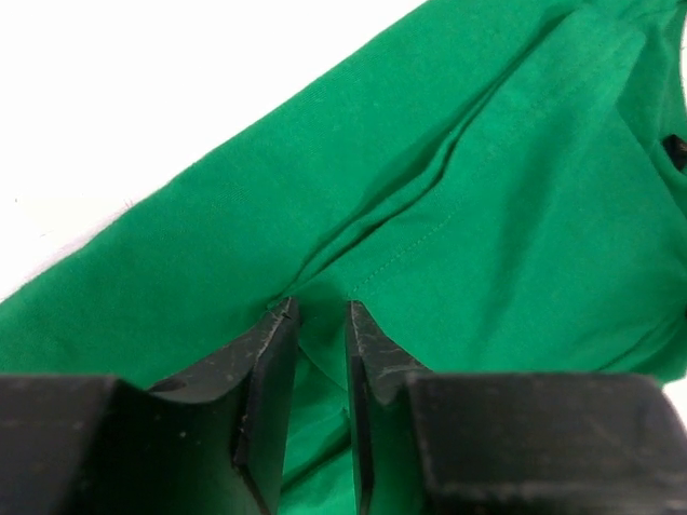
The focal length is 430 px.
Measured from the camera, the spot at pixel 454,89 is 17 centimeters away.
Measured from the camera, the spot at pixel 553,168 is 19 centimeters away.
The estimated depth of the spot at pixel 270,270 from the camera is 15 centimeters.
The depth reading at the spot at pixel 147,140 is 13 centimeters.
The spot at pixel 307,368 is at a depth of 16 centimeters.
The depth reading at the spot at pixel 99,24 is 12 centimeters.
